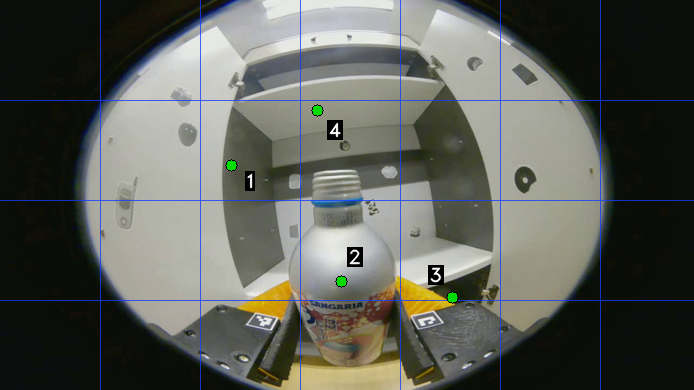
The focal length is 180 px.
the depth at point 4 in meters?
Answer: ~0.385 m
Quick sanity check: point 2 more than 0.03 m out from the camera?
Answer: yep
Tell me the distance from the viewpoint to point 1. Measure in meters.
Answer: ~0.278 m
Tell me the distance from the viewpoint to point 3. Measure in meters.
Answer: ~0.334 m
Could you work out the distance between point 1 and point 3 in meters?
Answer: ~0.642 m
